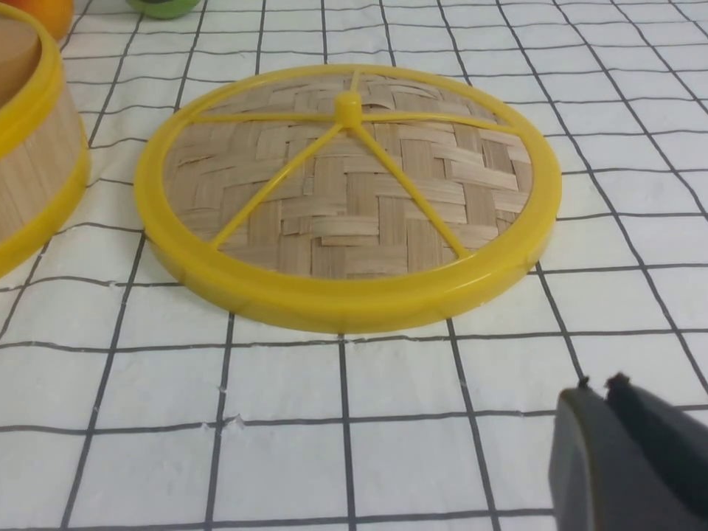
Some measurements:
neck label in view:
False
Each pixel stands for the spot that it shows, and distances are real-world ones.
range the spot at (56, 353) to the spot at (687, 112):
38.7 centimeters
the spot at (522, 396) distance from lens:
27.2 centimeters
lid position in the image:
(347, 191)
